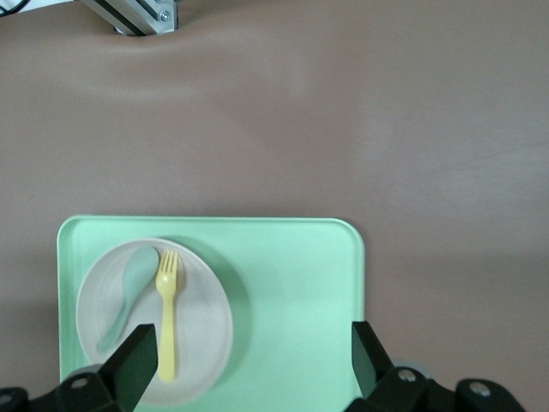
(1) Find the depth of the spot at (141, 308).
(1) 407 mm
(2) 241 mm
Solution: 1
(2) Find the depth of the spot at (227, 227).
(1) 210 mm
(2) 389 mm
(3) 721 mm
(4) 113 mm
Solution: 2
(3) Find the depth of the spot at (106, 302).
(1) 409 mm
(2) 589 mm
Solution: 1
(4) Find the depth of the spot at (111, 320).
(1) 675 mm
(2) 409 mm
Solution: 2
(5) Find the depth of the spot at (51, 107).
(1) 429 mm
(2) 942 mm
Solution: 1
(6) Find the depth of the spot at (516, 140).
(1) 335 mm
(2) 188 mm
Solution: 1
